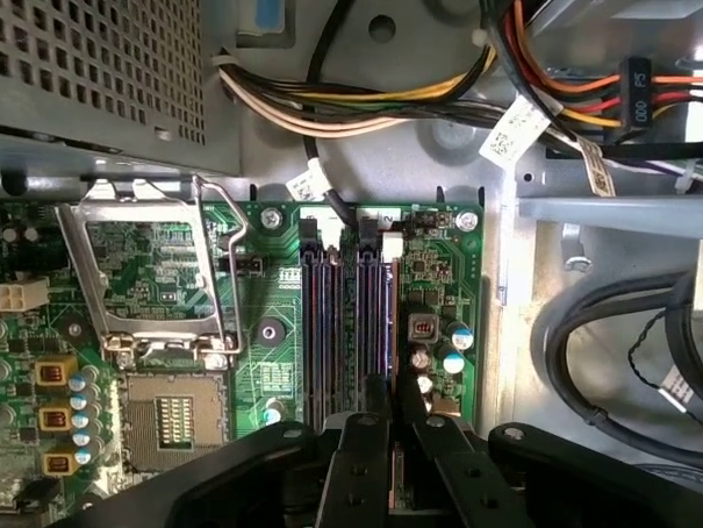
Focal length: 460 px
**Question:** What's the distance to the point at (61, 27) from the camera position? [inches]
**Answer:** Maybe 2.8in.

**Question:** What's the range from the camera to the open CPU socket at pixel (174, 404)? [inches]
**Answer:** 7.1in or so.

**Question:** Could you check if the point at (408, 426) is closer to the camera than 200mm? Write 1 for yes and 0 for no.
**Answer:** 1

